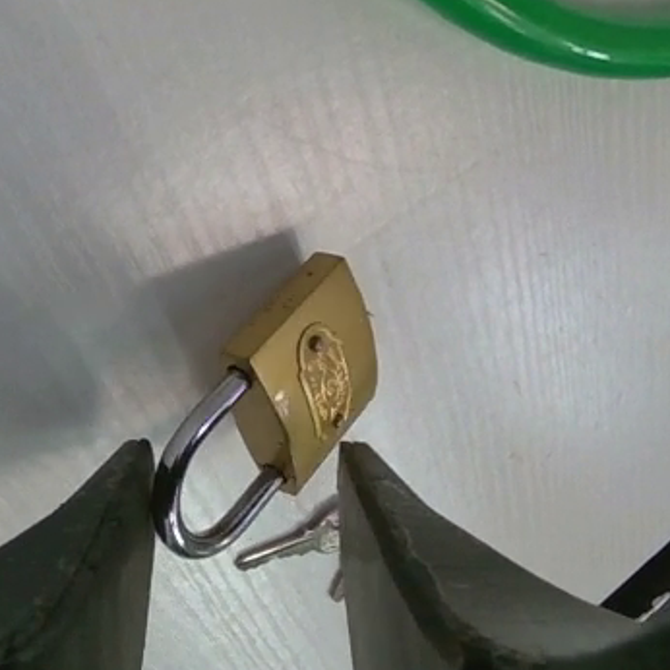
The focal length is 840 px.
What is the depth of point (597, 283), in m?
0.22
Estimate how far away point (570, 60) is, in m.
0.17
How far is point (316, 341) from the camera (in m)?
0.15
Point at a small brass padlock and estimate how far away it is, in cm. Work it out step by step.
Pixel: (301, 359)
Opposite edges: (162, 540), (361, 295)
Size in the image = sqrt((361 - 162)^2 + (540 - 295)^2) = 316 px
Real size: about 5.8 cm
Depth = focal length * real size / size in the image = 840 * 5.8 / 316 = 15.4 cm
